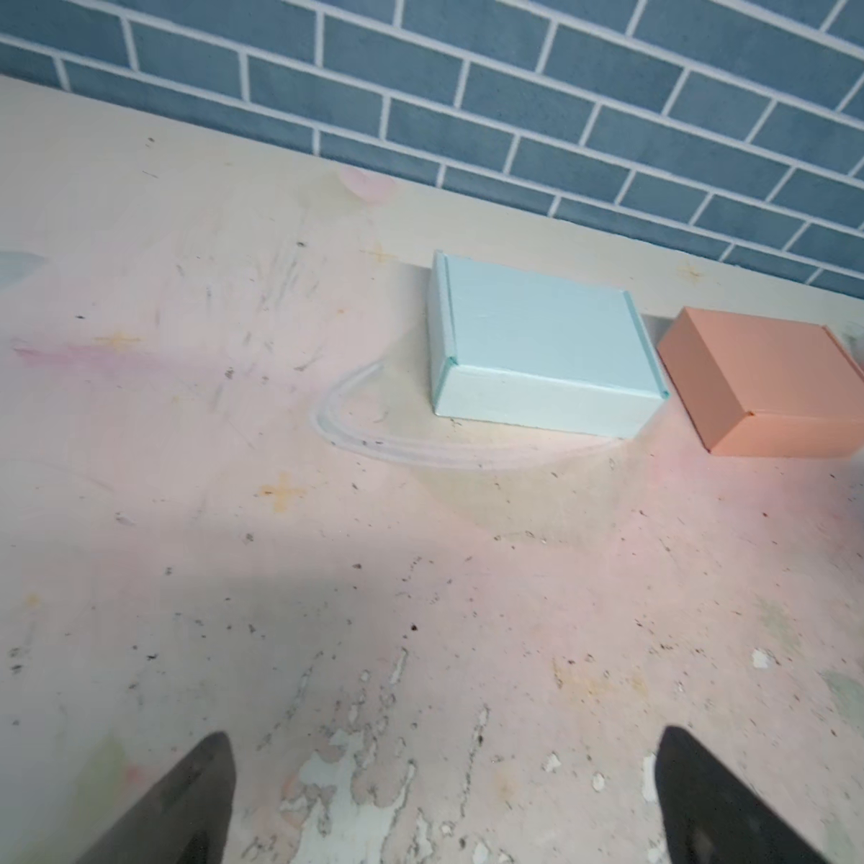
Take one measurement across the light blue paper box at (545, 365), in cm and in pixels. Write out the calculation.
Physical size ≈ 10.8 cm
Edge pixels: (538, 426), (556, 278)
Size in the image = sqrt((556 - 538)^2 + (426 - 278)^2) = 149 px
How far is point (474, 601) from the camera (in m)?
0.260
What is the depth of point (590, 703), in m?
0.247
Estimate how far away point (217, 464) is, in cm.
26.6
